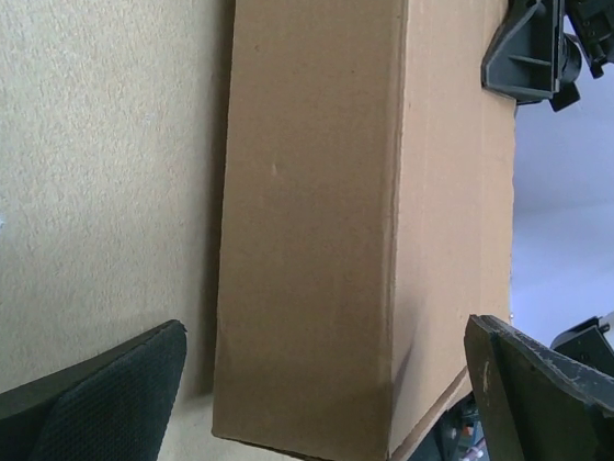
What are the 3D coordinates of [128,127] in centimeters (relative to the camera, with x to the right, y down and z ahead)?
(-5.3, -3.0, 14.7)

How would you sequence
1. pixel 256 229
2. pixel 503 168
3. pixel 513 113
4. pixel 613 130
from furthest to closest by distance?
pixel 613 130
pixel 513 113
pixel 503 168
pixel 256 229

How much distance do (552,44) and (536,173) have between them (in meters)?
0.361

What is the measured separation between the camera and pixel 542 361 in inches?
4.02

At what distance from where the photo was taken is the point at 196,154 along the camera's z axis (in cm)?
17.1

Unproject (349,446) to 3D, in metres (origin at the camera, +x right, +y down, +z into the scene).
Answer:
(0.012, 0.062, 0.133)

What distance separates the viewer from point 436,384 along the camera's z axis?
17.8 centimetres

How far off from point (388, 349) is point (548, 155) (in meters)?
0.607

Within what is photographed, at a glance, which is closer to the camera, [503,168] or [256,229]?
[256,229]

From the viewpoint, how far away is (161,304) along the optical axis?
0.157m

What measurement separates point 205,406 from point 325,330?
64mm

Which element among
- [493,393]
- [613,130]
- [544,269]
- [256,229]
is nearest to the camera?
[493,393]

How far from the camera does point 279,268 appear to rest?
0.148 m

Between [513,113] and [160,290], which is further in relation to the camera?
[513,113]

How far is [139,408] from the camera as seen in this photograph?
120 mm

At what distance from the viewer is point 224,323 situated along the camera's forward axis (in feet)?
0.508

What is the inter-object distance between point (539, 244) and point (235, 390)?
647 mm

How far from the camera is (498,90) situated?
0.293m

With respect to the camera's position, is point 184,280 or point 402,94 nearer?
point 402,94

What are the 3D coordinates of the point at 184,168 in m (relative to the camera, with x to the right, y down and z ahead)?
(-0.041, -0.021, 0.166)

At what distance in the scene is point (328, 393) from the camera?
13.7 cm

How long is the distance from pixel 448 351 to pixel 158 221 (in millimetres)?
126

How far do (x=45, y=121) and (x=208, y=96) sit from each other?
61 mm
